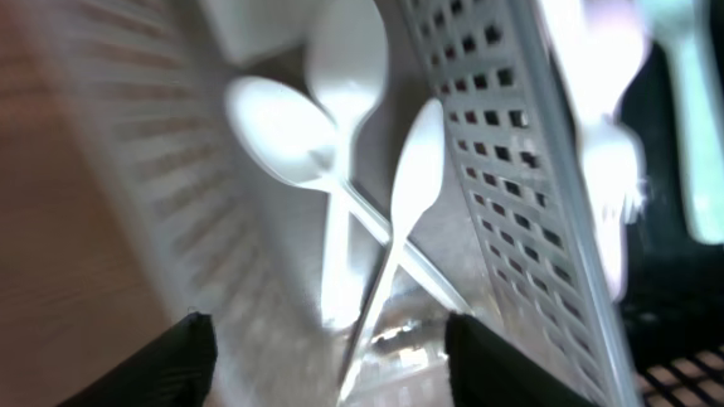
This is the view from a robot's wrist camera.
Which side border of the image, right or left, has more space between it and the white utensil handle at (695, 82)?
=> left
If a marble started at the white utensil handle at (695, 82) and rolled straight toward the right edge of the photo, would it cross the photo's centre line?
=> no
